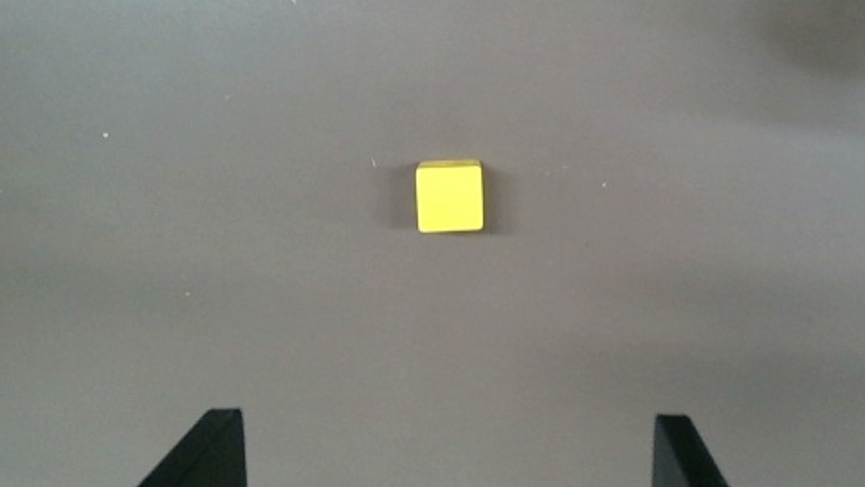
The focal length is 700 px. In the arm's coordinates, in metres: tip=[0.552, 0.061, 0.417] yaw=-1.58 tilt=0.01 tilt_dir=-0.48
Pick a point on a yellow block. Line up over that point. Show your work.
Yellow block: pixel (451, 206)
Where the gripper would land: (479, 206)
Offset right in the image ≈ -0.021 m
Offset up in the image ≈ 0.001 m
Image right, in the arm's axes = (cos(yaw), sin(yaw)) = (cos(-1.58), sin(-1.58)) = (-0.009, -1.000)
Image up, in the arm's axes = (-sin(yaw), cos(yaw)) = (1.000, -0.009)
Move = offset right × image right + offset up × image up = -0.021 × (-0.009, -1.000) + 0.001 × (1.000, -0.009) = (0.001, 0.021) m
New position = tip + move = (0.552, 0.061) + (0.001, 0.021) = (0.553, 0.082) m
Length of the move = √(0.001² + 0.021²) = 0.021 m
Lined up before the move (within 0.02 m)? 0.021 ≥ 0.02, so no
